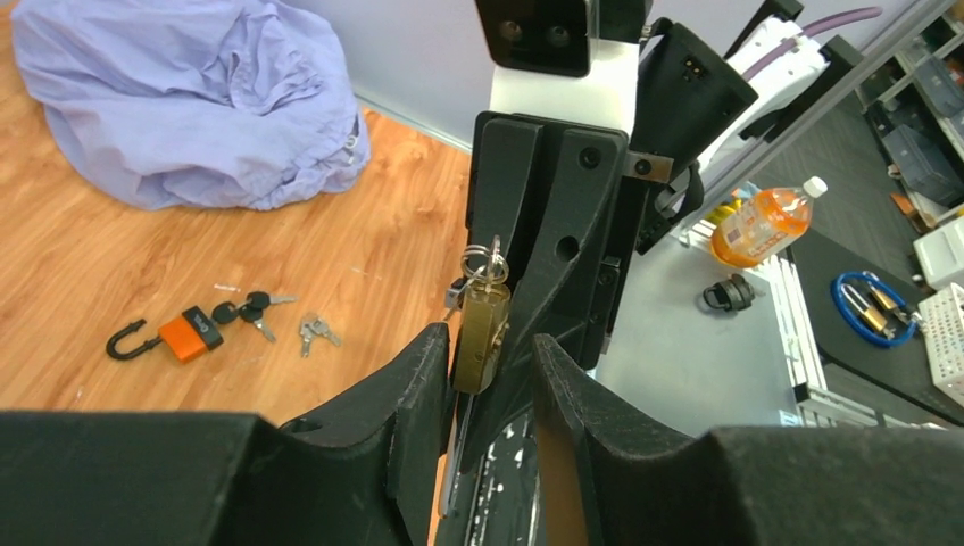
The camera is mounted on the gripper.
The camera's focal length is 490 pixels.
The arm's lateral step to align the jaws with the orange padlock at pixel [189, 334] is 29.8 cm to the left.
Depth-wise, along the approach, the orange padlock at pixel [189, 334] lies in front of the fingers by 17.7 cm.
